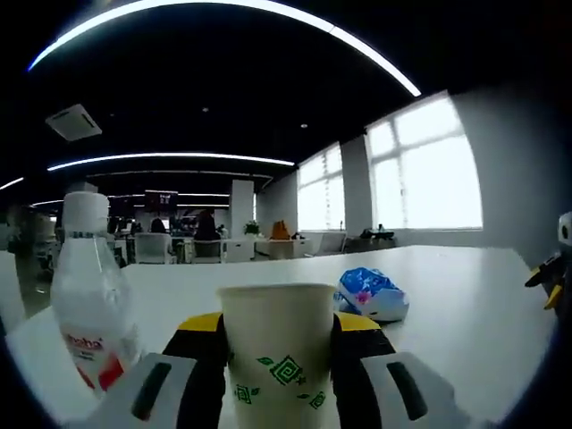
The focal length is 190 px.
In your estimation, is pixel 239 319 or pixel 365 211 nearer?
pixel 239 319

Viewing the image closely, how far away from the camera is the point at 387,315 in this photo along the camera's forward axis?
10.08 inches

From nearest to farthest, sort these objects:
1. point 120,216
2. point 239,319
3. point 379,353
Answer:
point 379,353, point 239,319, point 120,216

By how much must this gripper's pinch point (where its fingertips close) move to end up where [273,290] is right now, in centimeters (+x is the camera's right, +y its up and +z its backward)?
(-0.2, 2.2, 4.2)

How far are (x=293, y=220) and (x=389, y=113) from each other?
11.787 feet

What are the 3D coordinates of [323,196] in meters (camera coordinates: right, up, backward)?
(0.927, 0.729, -4.357)

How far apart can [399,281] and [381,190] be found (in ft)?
9.73

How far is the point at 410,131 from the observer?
2.21 metres

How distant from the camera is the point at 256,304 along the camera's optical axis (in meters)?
0.08

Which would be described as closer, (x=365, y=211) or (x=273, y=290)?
(x=273, y=290)

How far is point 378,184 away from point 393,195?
1.372ft

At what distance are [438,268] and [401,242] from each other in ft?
7.36

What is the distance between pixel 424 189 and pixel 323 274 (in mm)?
2460

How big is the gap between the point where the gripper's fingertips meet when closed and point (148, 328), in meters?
0.27

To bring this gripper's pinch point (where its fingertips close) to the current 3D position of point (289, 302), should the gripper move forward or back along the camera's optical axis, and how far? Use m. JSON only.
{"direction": "back", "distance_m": 0.043}

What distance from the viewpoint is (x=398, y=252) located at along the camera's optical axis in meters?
1.14

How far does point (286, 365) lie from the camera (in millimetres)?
74

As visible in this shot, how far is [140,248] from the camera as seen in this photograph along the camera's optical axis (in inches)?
89.01

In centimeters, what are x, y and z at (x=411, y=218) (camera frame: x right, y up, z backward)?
(190.0, 13.1, -235.9)

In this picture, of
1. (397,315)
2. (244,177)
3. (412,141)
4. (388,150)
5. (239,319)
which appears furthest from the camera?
(244,177)

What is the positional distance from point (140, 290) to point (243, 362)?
50.5 cm

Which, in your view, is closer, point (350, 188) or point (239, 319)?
point (239, 319)

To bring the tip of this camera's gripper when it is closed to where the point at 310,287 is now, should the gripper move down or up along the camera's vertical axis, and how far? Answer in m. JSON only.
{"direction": "up", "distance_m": 0.022}

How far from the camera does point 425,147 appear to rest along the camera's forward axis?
1994mm

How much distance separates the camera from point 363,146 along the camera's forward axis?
3.23 m

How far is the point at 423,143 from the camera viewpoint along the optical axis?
2033 mm

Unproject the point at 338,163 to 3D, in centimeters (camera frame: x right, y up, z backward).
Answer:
(121.4, 142.3, -393.1)
